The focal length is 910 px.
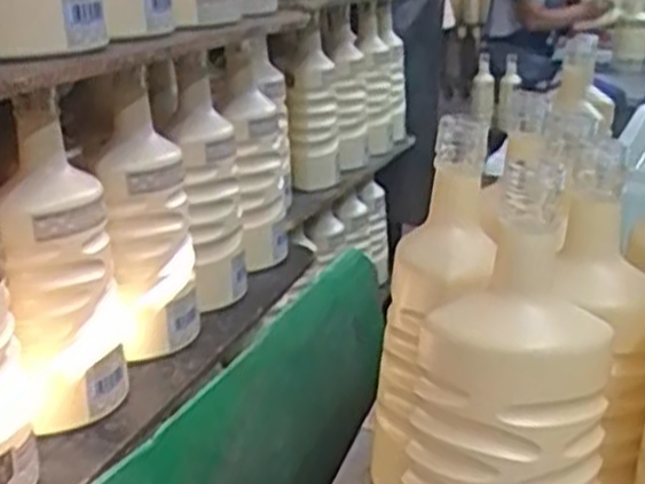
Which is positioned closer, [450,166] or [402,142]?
[450,166]

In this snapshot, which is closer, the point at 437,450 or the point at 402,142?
the point at 437,450

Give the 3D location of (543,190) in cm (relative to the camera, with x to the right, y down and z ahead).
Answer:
(10.8, -2.5, 44.2)

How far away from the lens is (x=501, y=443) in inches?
18.23

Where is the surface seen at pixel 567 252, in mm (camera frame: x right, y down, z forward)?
(138, 6, 510)

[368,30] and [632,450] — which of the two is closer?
[632,450]

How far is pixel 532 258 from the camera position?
45.5cm

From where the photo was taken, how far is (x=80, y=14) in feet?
1.849

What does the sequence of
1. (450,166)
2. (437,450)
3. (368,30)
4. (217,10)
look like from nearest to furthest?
1. (437,450)
2. (450,166)
3. (217,10)
4. (368,30)

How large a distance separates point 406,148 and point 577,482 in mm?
884

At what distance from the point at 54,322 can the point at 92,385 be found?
56mm

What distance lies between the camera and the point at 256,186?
2.916ft

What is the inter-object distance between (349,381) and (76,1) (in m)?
0.501

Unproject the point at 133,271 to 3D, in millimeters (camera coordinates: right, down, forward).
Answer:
(-149, 23, 720)

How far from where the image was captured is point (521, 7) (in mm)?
1749

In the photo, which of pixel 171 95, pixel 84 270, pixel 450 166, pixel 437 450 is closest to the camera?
pixel 437 450

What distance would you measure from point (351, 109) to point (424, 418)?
0.741m

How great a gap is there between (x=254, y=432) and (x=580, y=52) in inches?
17.72

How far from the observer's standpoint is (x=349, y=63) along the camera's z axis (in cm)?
114.6

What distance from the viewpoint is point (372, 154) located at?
50.12 inches

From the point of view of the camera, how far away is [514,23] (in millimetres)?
1800

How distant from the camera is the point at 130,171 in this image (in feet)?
2.294

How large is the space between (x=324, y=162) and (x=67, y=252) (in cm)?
58.2
